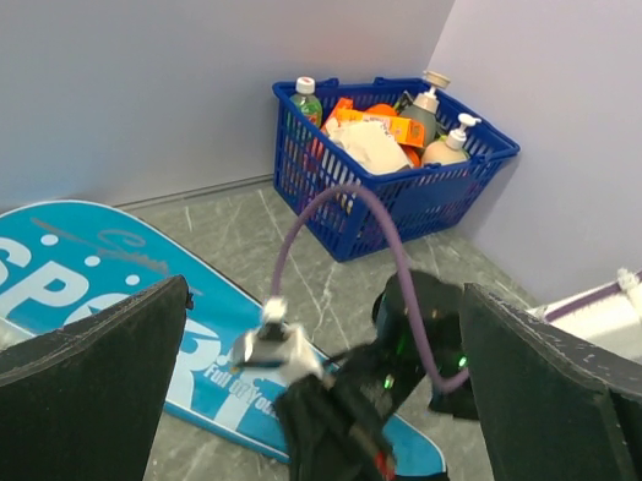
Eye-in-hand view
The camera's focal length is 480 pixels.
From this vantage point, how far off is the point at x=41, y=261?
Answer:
65.4 centimeters.
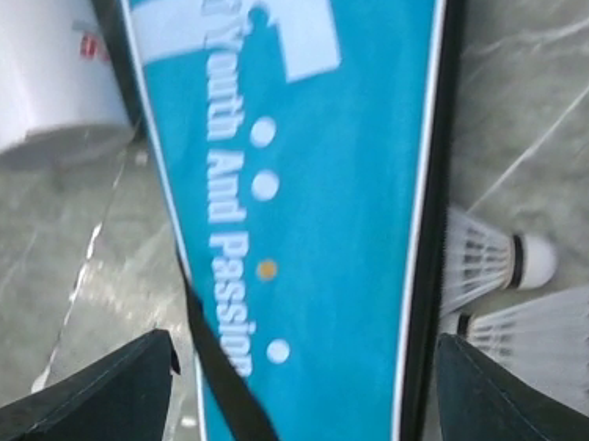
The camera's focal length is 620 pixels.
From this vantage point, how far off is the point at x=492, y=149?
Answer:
30.3 centimeters.
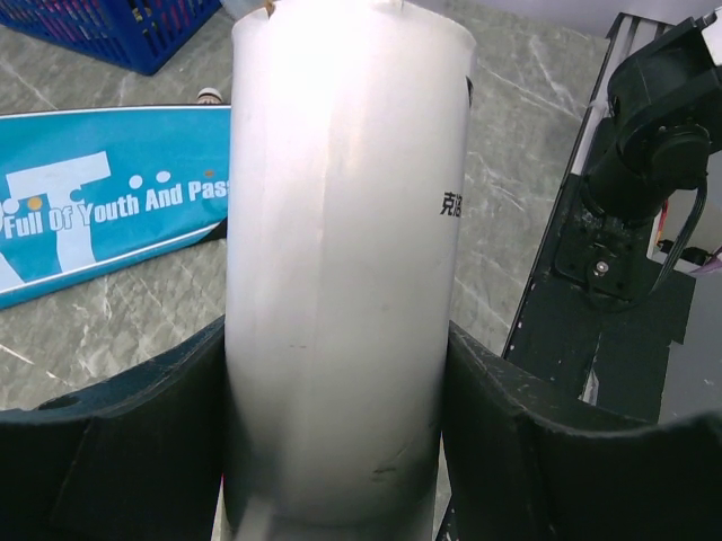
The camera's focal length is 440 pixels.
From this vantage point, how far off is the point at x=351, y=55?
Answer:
8.9 centimeters.
